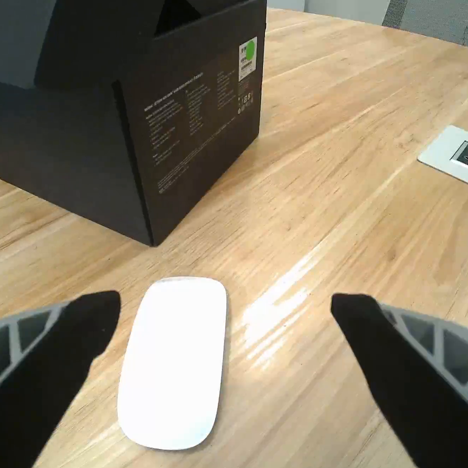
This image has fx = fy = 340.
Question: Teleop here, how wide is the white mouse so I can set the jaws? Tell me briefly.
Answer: 0.058m, roughly.

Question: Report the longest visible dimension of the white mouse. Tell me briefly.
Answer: 0.109m, roughly.

